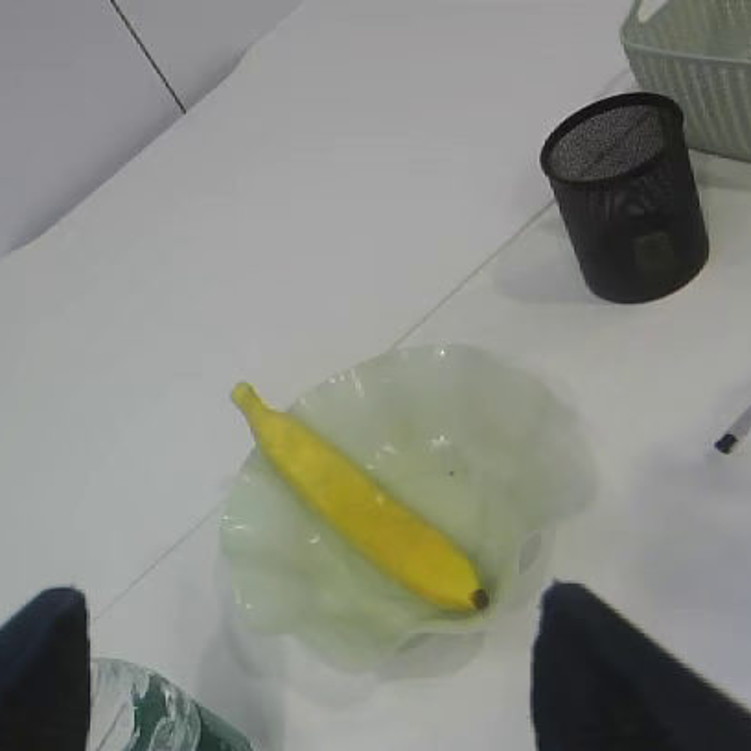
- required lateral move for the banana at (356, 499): right
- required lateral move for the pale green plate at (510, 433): right
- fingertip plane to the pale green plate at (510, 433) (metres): 0.406
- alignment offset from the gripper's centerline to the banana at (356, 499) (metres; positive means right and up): (0.034, -0.177)
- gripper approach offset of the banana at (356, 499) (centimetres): 40.0
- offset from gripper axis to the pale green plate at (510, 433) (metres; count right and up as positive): (0.126, -0.135)
